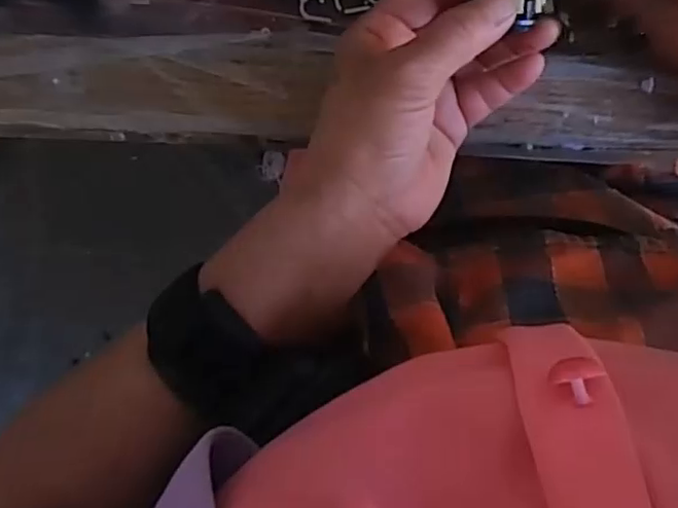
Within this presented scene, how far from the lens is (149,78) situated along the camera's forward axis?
0.942 feet

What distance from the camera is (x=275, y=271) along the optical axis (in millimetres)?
238

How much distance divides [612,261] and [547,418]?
16.8cm

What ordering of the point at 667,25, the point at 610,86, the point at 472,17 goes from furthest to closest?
the point at 610,86 → the point at 667,25 → the point at 472,17

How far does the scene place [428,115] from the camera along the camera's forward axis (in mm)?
223

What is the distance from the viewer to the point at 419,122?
22.2cm

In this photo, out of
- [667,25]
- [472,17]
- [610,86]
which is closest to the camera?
[472,17]

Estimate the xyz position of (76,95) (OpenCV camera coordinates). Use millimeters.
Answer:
(-121, -75, 294)

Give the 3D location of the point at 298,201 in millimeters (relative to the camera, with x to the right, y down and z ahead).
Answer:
(-14, -21, 233)

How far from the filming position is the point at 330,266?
0.242 m

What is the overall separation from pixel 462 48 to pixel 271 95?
106mm

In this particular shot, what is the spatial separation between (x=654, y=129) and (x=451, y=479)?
7.84 inches

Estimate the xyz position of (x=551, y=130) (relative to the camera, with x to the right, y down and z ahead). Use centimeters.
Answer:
(9.8, -5.8, 28.3)

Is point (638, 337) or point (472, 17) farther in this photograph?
point (638, 337)

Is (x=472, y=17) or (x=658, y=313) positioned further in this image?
(x=658, y=313)

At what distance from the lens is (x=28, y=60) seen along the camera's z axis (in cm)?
28.9

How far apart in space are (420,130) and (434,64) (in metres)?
0.025

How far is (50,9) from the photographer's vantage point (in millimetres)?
297

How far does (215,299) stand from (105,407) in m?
0.066

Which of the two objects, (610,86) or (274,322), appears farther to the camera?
(610,86)

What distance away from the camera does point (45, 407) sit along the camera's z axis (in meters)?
0.262

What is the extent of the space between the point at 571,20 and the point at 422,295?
0.147 meters

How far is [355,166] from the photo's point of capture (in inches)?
8.72
